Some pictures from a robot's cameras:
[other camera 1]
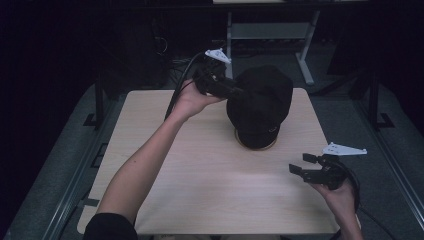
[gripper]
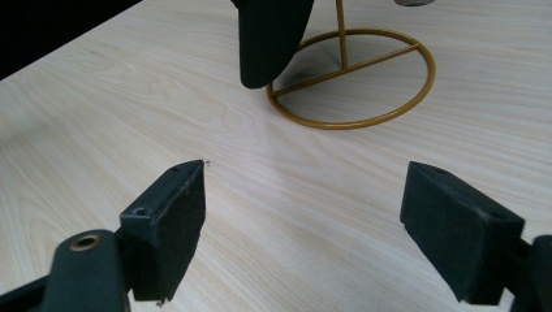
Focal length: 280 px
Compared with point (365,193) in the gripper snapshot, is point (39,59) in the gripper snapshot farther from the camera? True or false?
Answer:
True
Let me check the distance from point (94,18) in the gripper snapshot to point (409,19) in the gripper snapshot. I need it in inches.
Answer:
24.9
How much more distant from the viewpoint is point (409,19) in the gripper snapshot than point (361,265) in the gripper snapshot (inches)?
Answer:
6.1
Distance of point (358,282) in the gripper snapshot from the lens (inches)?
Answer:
6.1
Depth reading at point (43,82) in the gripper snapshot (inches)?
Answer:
17.5
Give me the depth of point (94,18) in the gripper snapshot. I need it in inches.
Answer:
23.9
